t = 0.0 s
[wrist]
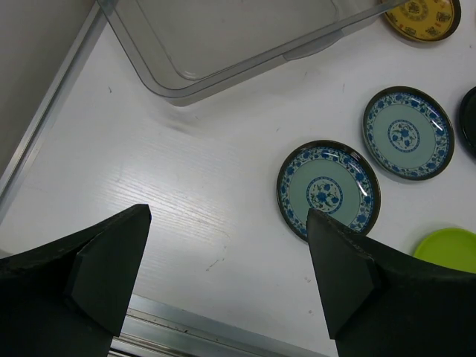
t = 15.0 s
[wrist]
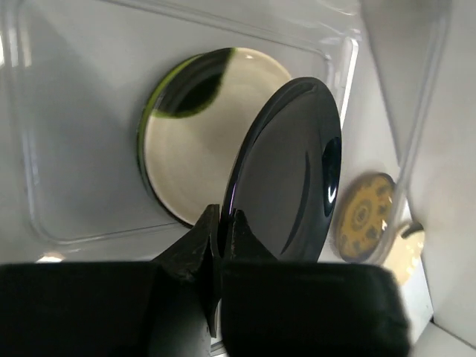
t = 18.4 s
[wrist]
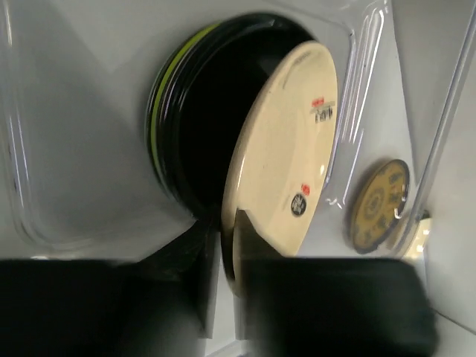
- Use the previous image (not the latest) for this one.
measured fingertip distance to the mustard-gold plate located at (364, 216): 38 centimeters
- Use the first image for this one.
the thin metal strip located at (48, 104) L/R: left
